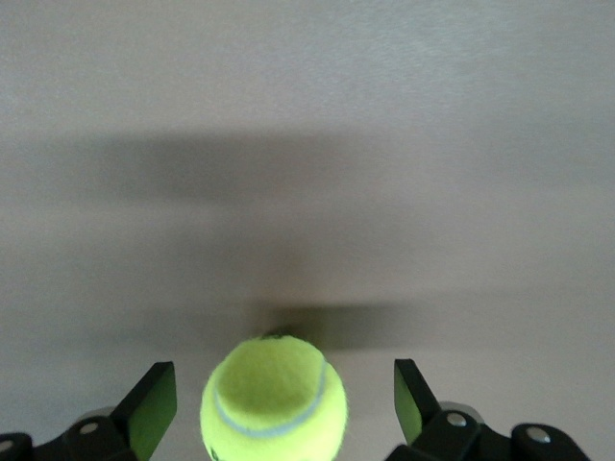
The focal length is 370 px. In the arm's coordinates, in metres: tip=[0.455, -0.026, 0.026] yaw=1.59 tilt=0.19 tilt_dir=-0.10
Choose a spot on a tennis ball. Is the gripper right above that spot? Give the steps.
Tennis ball: pixel (274, 405)
Going straight down, the gripper lands at: (287, 352)
Offset right in the image ≈ -0.004 m
Offset up in the image ≈ -0.010 m
Image right, in the arm's axes = (cos(yaw), sin(yaw)) = (cos(1.59), sin(1.59)) = (-0.019, 1.000)
Image up, in the arm's axes = (-sin(yaw), cos(yaw)) = (-1.000, -0.019)
Move = offset right · image right + offset up · image up = -0.004 · (-0.019, 1.000) + (-0.010) · (-1.000, -0.019) = (0.010, -0.004) m
Target = tip + move = (0.455, -0.026) + (0.010, -0.004) = (0.465, -0.030) m
Length of the move = √(0.010² + (-0.004)²) = 0.011 m
Lined up (within 0.02 m)? 0.011 < 0.02, so yes
